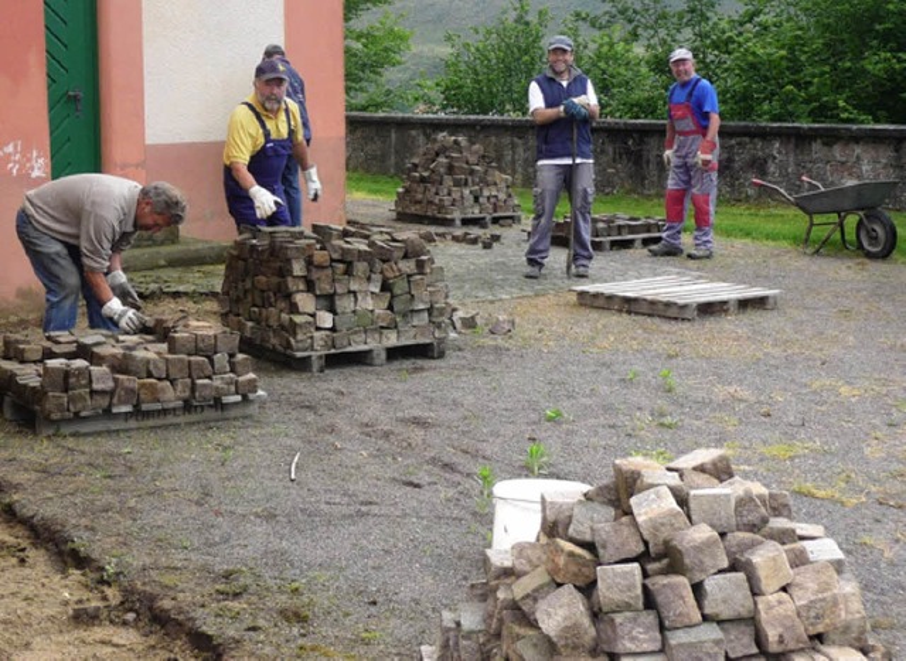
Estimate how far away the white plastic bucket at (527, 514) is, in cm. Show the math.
Endpoints: (492, 488), (591, 488)
Real size ≈ 38.3 cm
Size in the image = 591 − 492 = 99 px
Focal length ≈ 1450 px
Depth = focal length × real size / size in the image = 1450 × 38.3 / 99 = 561.0 cm
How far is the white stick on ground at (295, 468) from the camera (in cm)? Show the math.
Endpoints: (296, 452), (291, 482)
Real size ≈ 15.0 cm
Size in the image = √((296 − 291)² + (482 − 452)²) = 30 px
Depth = focal length × real size / size in the image = 1450 × 15.0 / 30 = 725.0 cm
